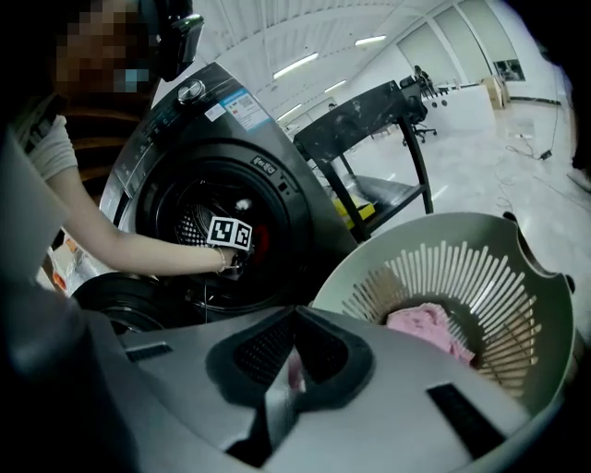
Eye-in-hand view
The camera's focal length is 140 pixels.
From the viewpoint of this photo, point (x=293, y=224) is 36.5 cm away.
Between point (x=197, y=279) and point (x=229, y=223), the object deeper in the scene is point (x=197, y=279).
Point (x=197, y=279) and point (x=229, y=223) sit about 24.6 cm from each other.
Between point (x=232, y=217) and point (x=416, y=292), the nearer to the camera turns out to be point (x=416, y=292).
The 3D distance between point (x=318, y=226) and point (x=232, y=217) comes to 56.3 cm.
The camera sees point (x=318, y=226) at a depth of 37.9 cm.
